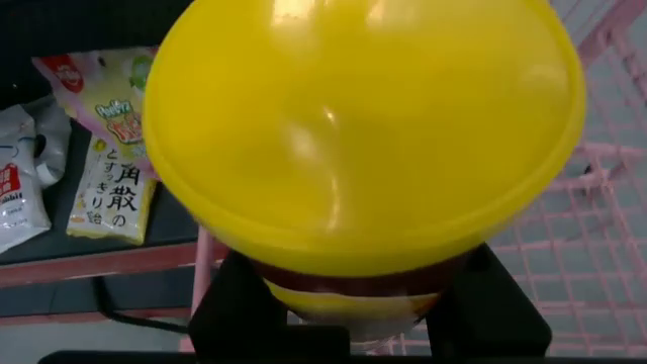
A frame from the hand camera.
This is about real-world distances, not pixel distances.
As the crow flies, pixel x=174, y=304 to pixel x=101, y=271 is 417 millimetres.
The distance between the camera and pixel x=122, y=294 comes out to 902 millimetres.
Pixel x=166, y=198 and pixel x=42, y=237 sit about 210 millimetres from each other.
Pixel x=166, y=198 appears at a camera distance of 458 millimetres.
